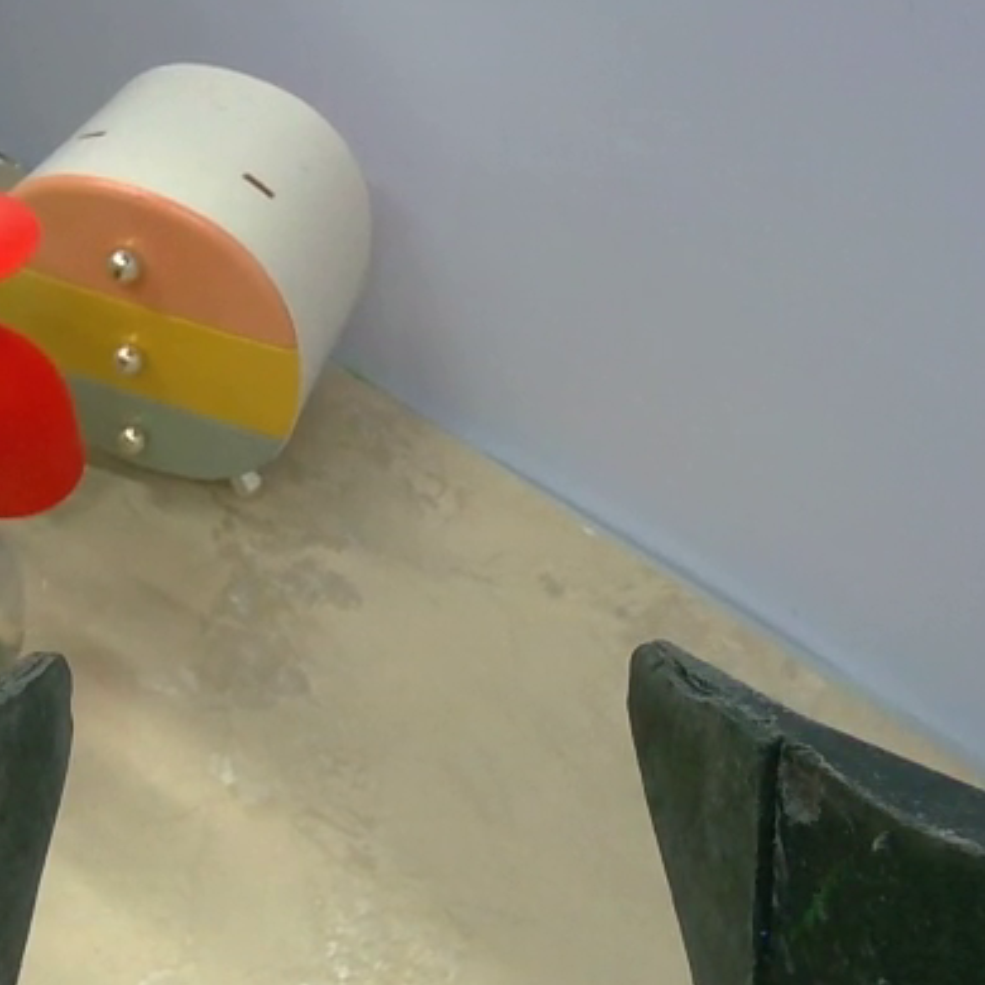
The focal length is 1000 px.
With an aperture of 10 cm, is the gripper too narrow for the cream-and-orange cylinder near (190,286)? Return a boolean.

true

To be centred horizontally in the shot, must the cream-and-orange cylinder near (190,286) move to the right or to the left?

right

